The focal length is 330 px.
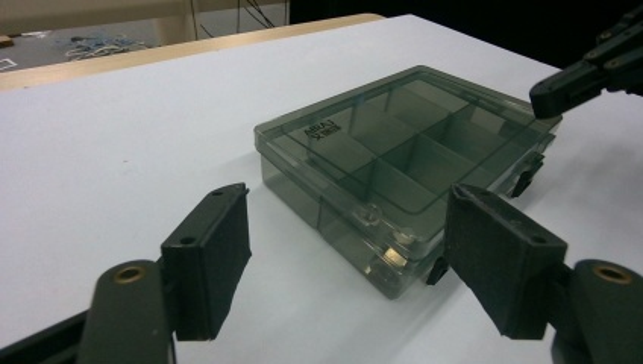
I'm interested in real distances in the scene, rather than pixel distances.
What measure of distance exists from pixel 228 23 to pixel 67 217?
1.708m

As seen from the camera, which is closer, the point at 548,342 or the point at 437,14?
the point at 548,342

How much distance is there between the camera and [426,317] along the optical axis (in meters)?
0.179

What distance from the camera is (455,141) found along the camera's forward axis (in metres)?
0.262

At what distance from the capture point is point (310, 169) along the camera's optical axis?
19.6 cm

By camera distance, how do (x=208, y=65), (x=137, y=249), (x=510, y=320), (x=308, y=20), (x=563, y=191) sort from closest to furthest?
(x=510, y=320)
(x=137, y=249)
(x=563, y=191)
(x=208, y=65)
(x=308, y=20)

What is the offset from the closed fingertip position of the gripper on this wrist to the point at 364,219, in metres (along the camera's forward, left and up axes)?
(0.060, -0.013, -0.013)

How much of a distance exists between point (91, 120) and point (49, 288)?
0.168 metres

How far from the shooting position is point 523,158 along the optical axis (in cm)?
22.2

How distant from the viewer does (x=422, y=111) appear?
0.913ft

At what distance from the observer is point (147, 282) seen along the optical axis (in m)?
0.063

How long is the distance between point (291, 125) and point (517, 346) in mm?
191

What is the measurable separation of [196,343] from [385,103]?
239 mm

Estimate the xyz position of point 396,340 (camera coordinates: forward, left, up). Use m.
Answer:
(0.168, -0.039, -0.082)

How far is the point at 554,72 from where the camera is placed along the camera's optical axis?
46.5cm

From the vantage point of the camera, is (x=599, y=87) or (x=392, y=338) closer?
(x=392, y=338)

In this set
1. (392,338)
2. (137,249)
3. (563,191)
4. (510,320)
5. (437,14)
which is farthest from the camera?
(437,14)

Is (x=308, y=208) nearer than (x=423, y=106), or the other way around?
(x=308, y=208)

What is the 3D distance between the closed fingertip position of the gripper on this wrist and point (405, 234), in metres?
0.062

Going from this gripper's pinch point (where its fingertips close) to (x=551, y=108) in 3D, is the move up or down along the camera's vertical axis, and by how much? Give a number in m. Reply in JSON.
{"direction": "up", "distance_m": 0.058}

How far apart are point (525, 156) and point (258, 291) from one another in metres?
0.195

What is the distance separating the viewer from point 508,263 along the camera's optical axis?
73 millimetres

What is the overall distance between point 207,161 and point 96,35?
2.192 m

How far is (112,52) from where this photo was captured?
1.750 metres

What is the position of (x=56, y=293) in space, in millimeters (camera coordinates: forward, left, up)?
(169, 137, -58)

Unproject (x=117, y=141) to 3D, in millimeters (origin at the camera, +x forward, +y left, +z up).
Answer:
(267, 165, 32)

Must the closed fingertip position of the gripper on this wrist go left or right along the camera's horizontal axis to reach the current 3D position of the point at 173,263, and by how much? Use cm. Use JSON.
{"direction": "left", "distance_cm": 4.2}
